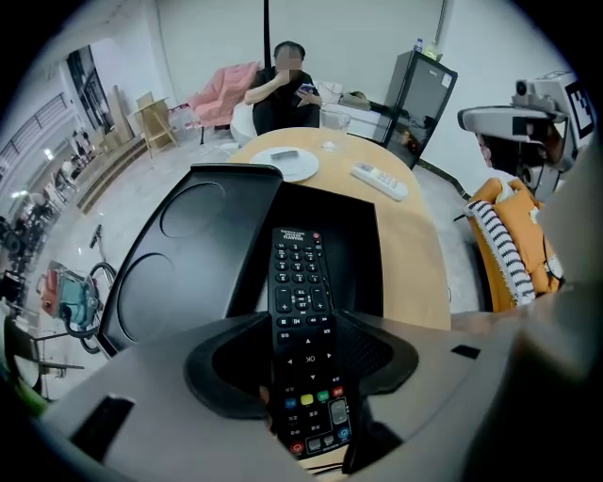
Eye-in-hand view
**Question:** closer one? the point at (235, 231) / the black container @ (353, 249)
**Answer:** point at (235, 231)

**Question:** How long would a straight line from the point at (329, 157) to the black remote control @ (300, 293) be in metres?
**Answer:** 0.349

**Question:** Judging from the image, how far is the point at (177, 241) from the black container @ (353, 249) in metres?
**Answer:** 0.208

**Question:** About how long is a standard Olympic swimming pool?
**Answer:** A standard Olympic swimming pool is 50 metres long.

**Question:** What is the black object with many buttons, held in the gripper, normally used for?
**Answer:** It is normally used to control a TV or similar device from a distance.

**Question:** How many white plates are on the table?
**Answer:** There is one white plate on the table.

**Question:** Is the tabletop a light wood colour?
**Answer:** Yes, it is light wood.

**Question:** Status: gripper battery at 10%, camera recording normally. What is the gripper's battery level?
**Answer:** The gripper's battery level is 10%.

